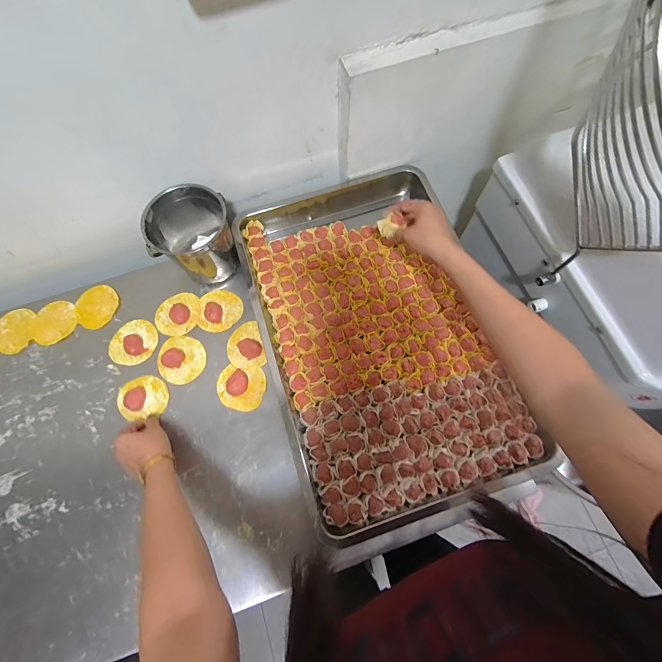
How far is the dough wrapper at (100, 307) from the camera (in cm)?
64.3
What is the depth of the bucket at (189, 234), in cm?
60.5
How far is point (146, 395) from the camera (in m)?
0.559
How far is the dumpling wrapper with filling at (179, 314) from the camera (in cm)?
62.8
